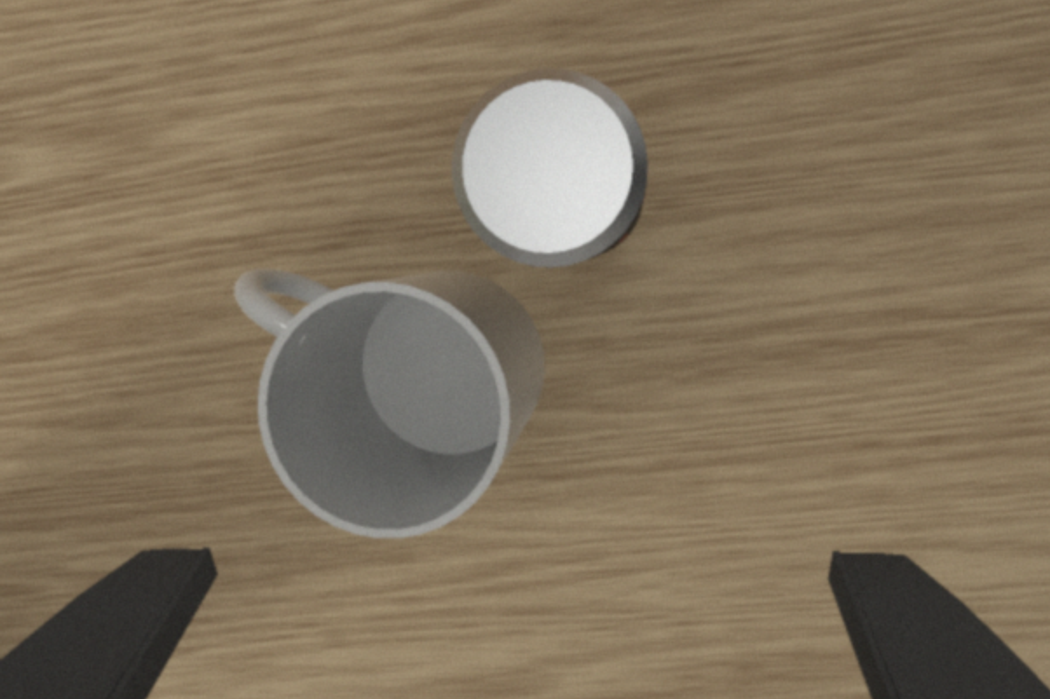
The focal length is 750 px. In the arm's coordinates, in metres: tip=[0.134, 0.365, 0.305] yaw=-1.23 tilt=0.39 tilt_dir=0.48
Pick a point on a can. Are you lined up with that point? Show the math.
Can: pixel (550, 168)
Where the gripper would land: (603, 330)
Gap right in the image ≈ -0.008 m
Gap up in the image ≈ 0.059 m
Image right, in the arm's axes = (cos(yaw), sin(yaw)) = (cos(-1.23), sin(-1.23)) = (0.334, -0.942)
Image up, in the arm's axes = (-sin(yaw), cos(yaw)) = (0.942, 0.334)
Move = gap right × image right + gap up × image up = -0.008 × (0.334, -0.942) + 0.059 × (0.942, 0.334) = (0.053, 0.027) m
New position = tip + move = (0.134, 0.365) + (0.053, 0.027) = (0.187, 0.392) m
Length of the move = √(0.053² + 0.027²) = 0.059 m
Lined up (within 0.02 m)? 0.059 ≥ 0.02, so no
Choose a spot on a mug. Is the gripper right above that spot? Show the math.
Mug: pixel (393, 394)
Where the gripper would land: (603, 330)
Gap right in the image ≈ -0.096 m
Gap up in the image ≈ -0.029 m
Image right, in the arm's axes = (cos(yaw), sin(yaw)) = (cos(-1.23), sin(-1.23)) = (0.334, -0.942)
Image up, in the arm's axes = (-sin(yaw), cos(yaw)) = (0.942, 0.334)
Move = gap right × image right + gap up × image up = -0.096 × (0.334, -0.942) + (-0.029) × (0.942, 0.334) = (-0.059, 0.081) m
New position = tip + move = (0.134, 0.365) + (-0.059, 0.081) = (0.075, 0.446) m
Length of the move = √((-0.059)² + 0.081²) = 0.100 m
Lined up (within 0.02 m)? 0.100 ≥ 0.02, so no
